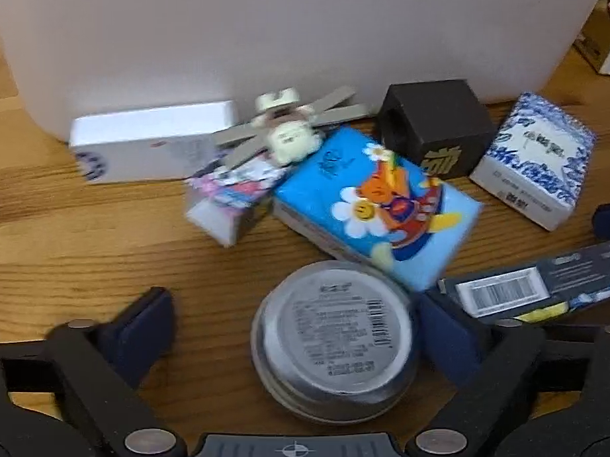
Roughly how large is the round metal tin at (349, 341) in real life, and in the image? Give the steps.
Real size ≈ 4.7 cm
Opposite edges: (251, 351), (413, 335)
Size in the image = √((413 − 251)² + (351 − 335)²) = 163 px
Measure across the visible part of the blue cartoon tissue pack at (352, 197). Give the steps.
Real size ≈ 6.4 cm
Opposite edges: (299, 166), (451, 256)
Size in the image = √((451 − 299)² + (256 − 166)²) = 177 px
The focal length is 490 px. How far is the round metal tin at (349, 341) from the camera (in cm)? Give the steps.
Depth = focal length × real size / size in the image = 490 × 4.7 / 163 = 14.1 cm
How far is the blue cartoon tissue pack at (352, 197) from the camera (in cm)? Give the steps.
Depth = focal length × real size / size in the image = 490 × 6.4 / 177 = 17.7 cm
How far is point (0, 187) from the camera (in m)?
0.185
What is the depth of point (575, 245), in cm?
20.0
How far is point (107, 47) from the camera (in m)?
0.154
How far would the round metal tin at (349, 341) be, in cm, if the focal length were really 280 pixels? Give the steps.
Depth = focal length × real size / size in the image = 280 × 4.7 / 163 = 8.1 cm
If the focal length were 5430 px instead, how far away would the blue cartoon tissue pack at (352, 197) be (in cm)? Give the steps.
Depth = focal length × real size / size in the image = 5430 × 6.4 / 177 = 196.3 cm
